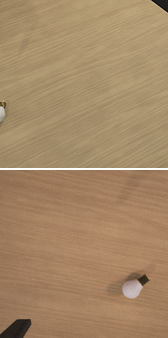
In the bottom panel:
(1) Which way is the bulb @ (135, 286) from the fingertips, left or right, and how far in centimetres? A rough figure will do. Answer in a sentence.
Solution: With respect to the gripper tips, the lateral displacement of the bulb @ (135, 286) is 3 cm right.
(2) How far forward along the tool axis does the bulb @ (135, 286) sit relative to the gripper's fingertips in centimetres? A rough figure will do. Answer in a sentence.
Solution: Depth-wise, along the approach, the bulb @ (135, 286) lies in front of the fingers by 8 cm.
